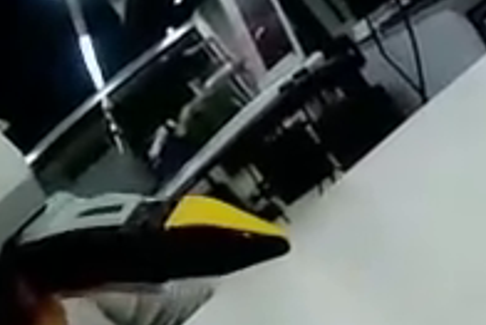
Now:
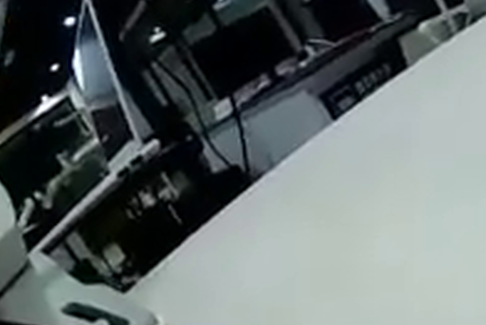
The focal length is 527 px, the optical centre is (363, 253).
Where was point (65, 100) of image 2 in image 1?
[192, 30]
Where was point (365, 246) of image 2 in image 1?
out of view
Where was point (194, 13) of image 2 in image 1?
out of view
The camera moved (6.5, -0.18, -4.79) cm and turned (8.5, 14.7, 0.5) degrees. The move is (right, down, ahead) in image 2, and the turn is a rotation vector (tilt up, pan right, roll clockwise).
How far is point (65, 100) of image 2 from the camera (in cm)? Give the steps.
Same point in image 1: (192, 30)
Lens distortion: too large to triangulate
Estimated depth ≈ 430.9 cm
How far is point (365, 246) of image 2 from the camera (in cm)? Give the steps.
Same point in image 1: out of view, so can't triangulate
Estimated depth ≈ 31.1 cm
